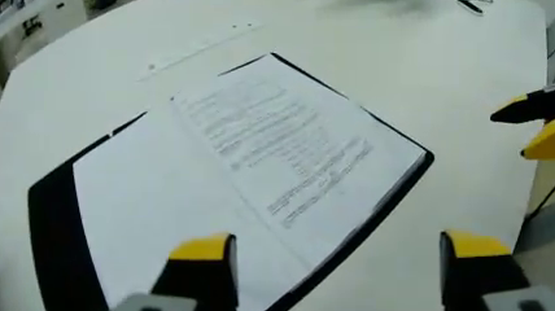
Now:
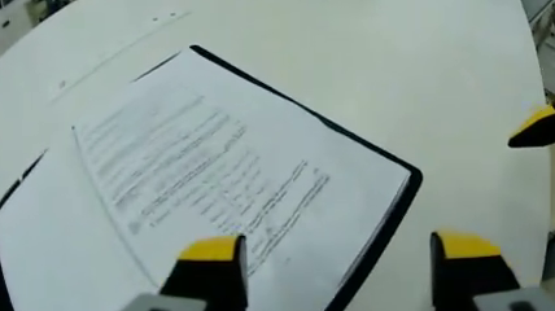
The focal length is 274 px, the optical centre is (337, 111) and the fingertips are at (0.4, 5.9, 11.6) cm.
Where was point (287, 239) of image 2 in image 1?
[343, 179]
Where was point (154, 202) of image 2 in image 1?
[252, 153]
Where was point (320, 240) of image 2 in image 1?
[364, 182]
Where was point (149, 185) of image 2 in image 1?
[247, 142]
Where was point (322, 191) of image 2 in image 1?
[368, 155]
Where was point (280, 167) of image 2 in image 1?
[342, 138]
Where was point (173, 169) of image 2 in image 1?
[265, 133]
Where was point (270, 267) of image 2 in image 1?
[328, 197]
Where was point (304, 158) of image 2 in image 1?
[357, 135]
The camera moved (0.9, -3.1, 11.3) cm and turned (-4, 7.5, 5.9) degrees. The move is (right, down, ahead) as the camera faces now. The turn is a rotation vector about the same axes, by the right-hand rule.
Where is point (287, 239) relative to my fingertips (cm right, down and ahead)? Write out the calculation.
In image 1: (343, 179)
Lens distortion: too large to triangulate
Depth by eye ≈ 16.1 cm
Right of the camera ≈ -3.2 cm
Down from the camera ≈ 8.2 cm
Offset = (right, down, depth) − fingertips = (-3.2, 8.2, 16.1) − (0.4, 5.9, 11.6) = (-3.6, 2.3, 4.5) cm
Would the fingertips close on that exact spot? no
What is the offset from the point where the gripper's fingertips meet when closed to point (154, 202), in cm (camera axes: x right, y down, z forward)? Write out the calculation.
In image 1: (252, 153)
Lens distortion: too large to triangulate
Depth by eye ≈ 16.2 cm
Right of the camera ≈ -13.6 cm
Down from the camera ≈ 6.8 cm
Offset = (right, down, depth) − fingertips = (-13.6, 6.8, 16.2) − (0.4, 5.9, 11.6) = (-14.0, 0.9, 4.6) cm
Would the fingertips close on that exact spot? no
